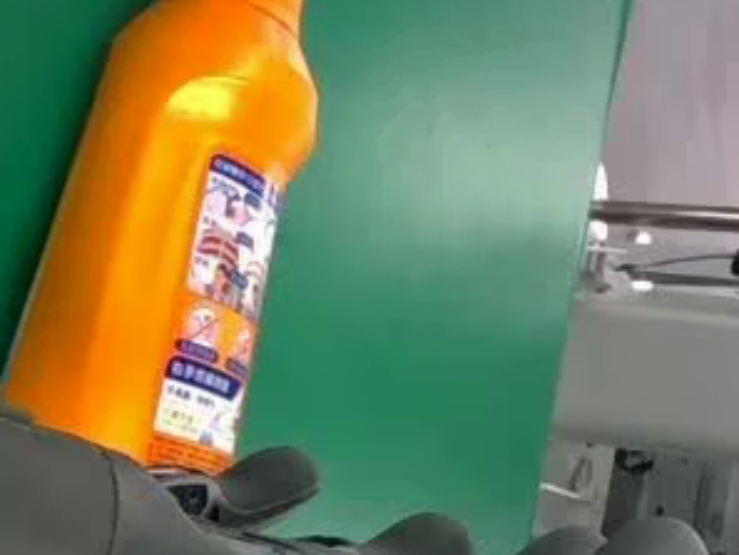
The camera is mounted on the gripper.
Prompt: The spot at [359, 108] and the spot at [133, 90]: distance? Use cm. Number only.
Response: 21.3

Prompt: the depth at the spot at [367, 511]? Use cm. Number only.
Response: 62.1

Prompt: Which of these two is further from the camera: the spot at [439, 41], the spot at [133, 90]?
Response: spot at [439, 41]

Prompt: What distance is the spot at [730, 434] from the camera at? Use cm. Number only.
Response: 145.3

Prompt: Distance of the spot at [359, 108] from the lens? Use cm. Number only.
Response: 57.2

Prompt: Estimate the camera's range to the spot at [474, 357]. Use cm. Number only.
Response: 73.7

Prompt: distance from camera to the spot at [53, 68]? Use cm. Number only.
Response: 38.1

